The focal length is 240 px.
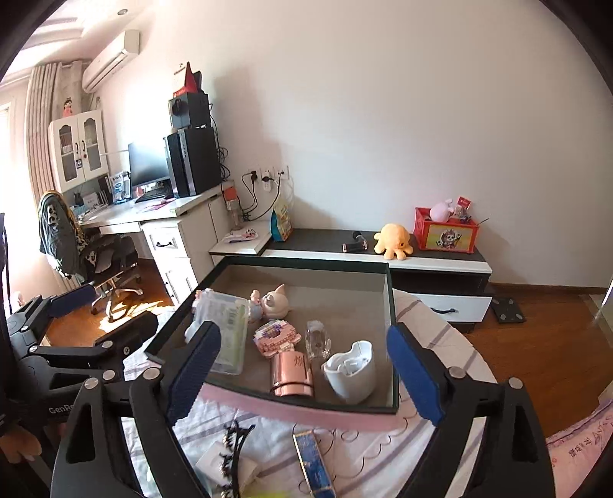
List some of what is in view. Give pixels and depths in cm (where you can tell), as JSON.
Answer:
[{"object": "white cup", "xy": [351, 371], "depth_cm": 20.6}, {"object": "small clear bottle", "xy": [317, 338]}, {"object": "pink block toy", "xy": [276, 337], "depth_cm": 27.1}]

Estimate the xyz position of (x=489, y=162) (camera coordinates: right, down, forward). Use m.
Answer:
(1.054, -0.562, 0.929)

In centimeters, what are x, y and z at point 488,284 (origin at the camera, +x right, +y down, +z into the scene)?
(99.4, 11.8, 96.6)

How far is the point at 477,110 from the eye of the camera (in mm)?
807

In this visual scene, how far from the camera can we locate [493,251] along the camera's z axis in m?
1.161

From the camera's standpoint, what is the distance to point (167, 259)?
3.629ft

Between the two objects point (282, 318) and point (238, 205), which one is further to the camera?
point (238, 205)

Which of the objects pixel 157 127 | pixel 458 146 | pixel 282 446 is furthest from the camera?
pixel 157 127

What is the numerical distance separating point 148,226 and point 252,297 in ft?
3.396

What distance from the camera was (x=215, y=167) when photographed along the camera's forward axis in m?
1.241

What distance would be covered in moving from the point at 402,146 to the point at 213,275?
1.146 metres

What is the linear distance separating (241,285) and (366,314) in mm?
221

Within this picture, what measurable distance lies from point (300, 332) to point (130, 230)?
125.7 cm

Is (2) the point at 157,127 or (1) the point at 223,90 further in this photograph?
(2) the point at 157,127

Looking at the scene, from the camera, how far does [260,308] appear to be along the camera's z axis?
312 millimetres

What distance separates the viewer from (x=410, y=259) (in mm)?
1016

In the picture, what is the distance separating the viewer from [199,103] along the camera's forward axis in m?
0.989

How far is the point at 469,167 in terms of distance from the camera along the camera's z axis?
98.8cm
